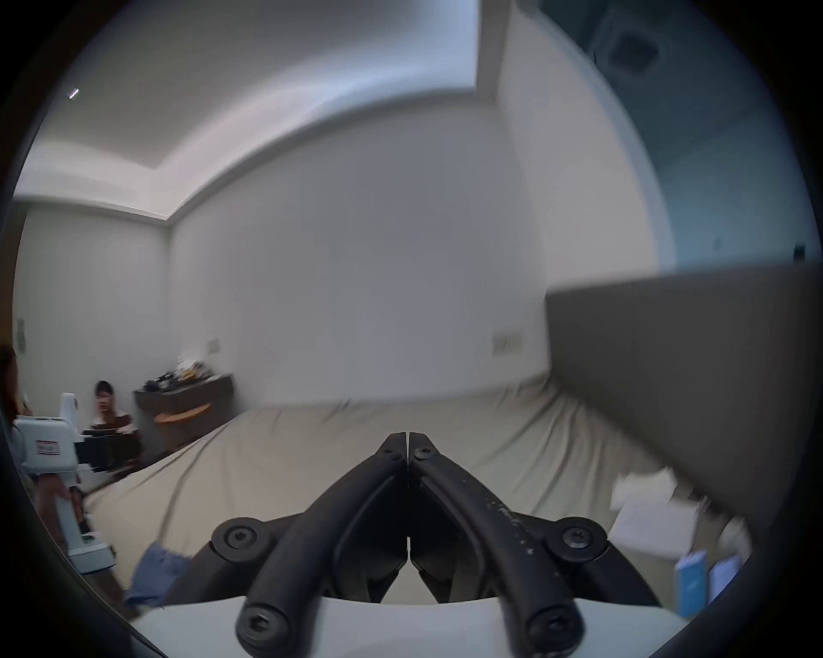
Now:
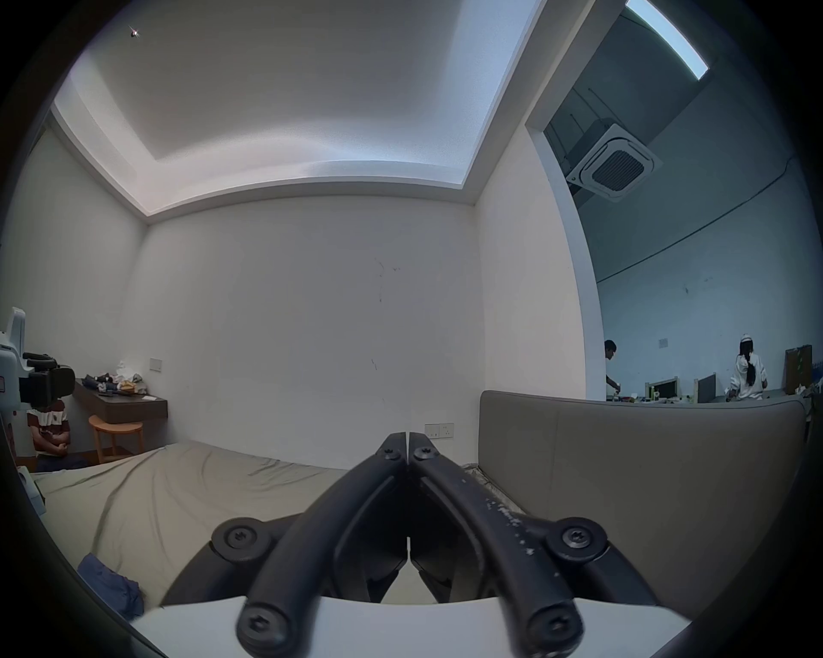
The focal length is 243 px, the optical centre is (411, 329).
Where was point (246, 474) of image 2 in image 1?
[319, 420]
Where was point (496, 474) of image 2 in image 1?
[575, 375]
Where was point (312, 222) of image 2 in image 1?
[328, 160]
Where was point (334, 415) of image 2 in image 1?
[396, 341]
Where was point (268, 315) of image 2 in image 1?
[309, 260]
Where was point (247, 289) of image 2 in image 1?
[282, 243]
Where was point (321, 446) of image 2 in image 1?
[389, 375]
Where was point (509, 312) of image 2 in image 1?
[558, 199]
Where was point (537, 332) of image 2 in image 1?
[593, 213]
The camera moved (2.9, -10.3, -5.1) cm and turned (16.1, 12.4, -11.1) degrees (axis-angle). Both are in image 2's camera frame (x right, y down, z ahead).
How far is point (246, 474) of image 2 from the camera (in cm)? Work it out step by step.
Same point in image 1: (319, 420)
Lens distortion: too large to triangulate
Estimated depth ≈ 92.8 cm
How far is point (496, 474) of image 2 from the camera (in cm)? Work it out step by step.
Same point in image 1: (575, 375)
Lens distortion: too large to triangulate
Estimated depth ≈ 104.1 cm
